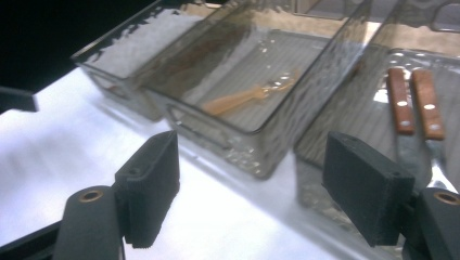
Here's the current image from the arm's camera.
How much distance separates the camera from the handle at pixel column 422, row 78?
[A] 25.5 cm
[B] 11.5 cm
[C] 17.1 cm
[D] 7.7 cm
[A]
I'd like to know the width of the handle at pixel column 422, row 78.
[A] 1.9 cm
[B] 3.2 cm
[A]
